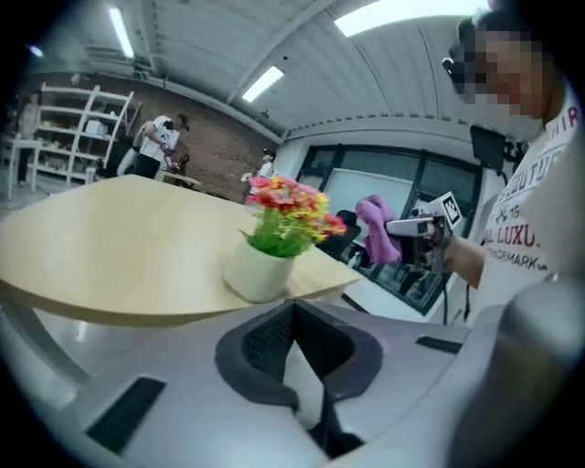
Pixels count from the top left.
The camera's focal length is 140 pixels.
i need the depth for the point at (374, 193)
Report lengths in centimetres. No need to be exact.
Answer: Around 233 centimetres
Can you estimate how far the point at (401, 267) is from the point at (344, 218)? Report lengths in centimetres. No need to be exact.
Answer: Around 129 centimetres
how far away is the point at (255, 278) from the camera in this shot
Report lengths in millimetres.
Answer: Around 209 millimetres
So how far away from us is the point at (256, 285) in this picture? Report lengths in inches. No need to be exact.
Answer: Around 8 inches
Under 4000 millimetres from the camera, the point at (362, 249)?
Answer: Yes
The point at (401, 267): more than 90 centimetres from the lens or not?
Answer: Yes
